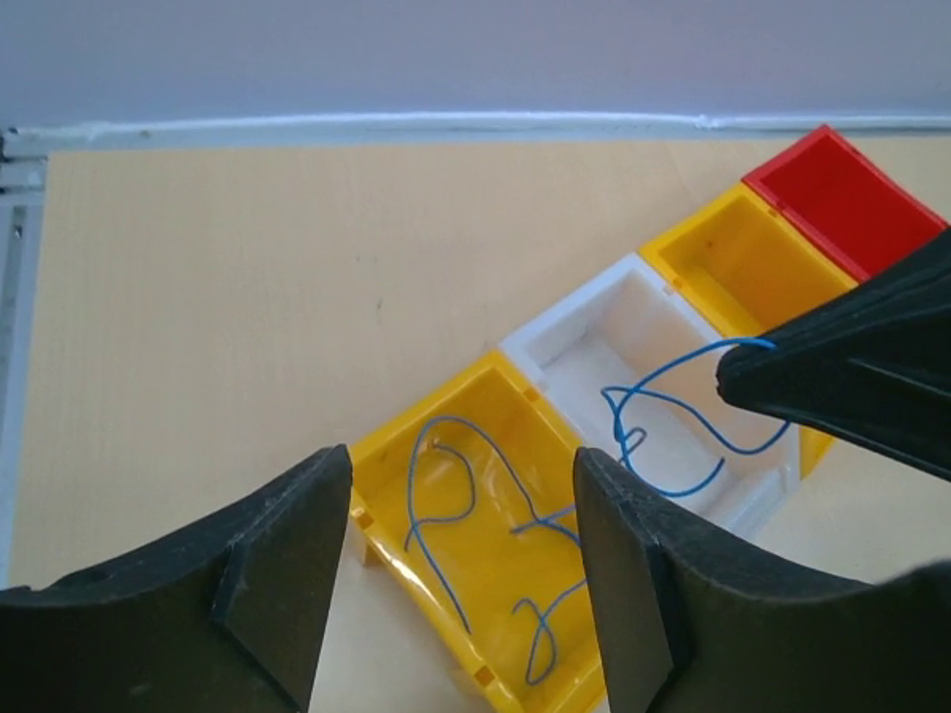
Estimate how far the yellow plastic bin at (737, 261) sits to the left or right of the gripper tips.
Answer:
200 mm right
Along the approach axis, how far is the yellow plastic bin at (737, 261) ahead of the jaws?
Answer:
~293 mm
